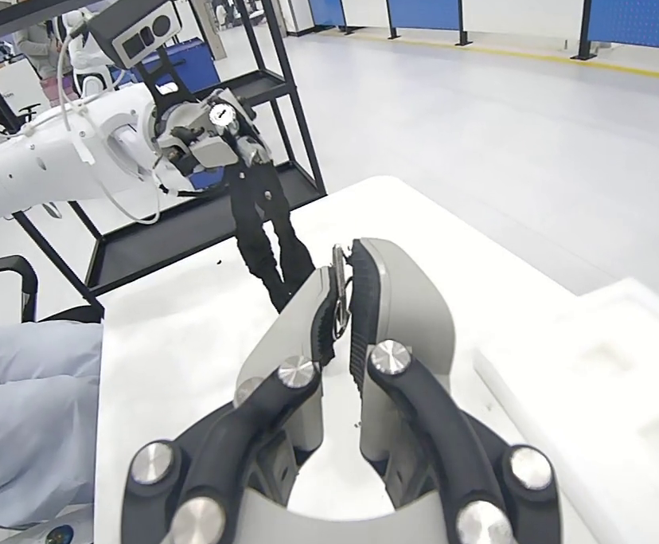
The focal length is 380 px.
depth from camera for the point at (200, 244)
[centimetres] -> 115.9 centimetres
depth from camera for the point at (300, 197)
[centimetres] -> 123.0 centimetres
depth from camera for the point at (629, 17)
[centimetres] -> 258.0 centimetres
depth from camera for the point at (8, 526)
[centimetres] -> 58.8 centimetres
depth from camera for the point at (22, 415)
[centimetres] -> 62.7 centimetres
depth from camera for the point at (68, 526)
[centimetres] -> 63.1 centimetres
